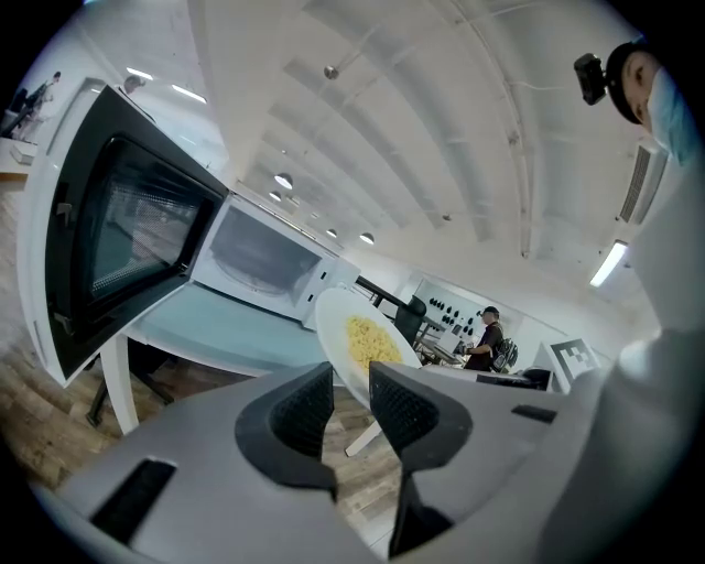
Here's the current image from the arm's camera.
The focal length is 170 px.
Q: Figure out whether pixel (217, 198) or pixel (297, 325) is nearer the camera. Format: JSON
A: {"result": "pixel (217, 198)"}
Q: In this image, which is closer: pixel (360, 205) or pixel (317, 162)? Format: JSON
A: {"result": "pixel (317, 162)"}
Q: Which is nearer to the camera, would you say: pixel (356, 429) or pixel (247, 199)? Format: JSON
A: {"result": "pixel (247, 199)"}
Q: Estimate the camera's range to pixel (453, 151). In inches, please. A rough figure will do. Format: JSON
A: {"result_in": 85}
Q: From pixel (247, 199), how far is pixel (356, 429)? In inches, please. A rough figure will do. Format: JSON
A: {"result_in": 60}
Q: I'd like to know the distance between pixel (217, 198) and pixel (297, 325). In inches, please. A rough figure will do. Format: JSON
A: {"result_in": 16}
